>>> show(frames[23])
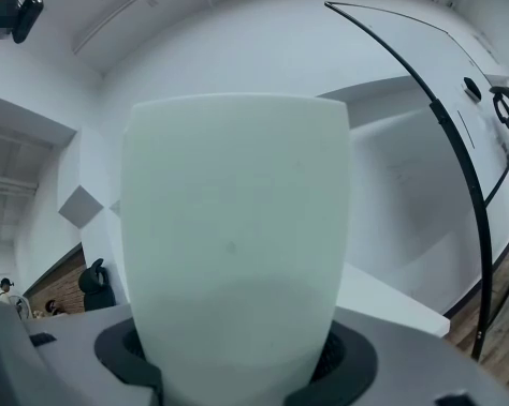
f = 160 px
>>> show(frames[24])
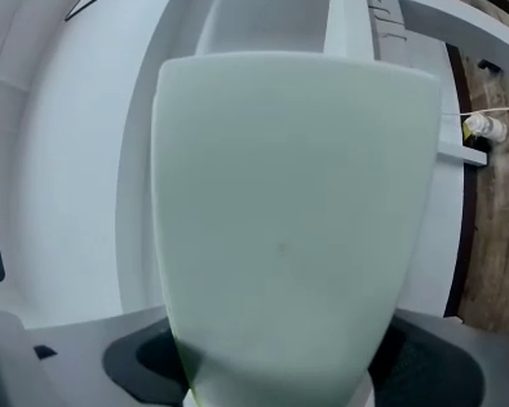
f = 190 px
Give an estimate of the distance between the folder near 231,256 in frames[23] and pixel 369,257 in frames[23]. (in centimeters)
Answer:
89
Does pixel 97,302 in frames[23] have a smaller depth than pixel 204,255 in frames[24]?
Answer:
No.
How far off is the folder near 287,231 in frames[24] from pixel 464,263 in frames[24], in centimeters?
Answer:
103
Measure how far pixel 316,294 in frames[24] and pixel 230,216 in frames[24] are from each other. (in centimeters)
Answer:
4
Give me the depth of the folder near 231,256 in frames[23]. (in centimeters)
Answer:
5
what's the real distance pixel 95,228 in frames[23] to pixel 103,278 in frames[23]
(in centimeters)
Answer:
34
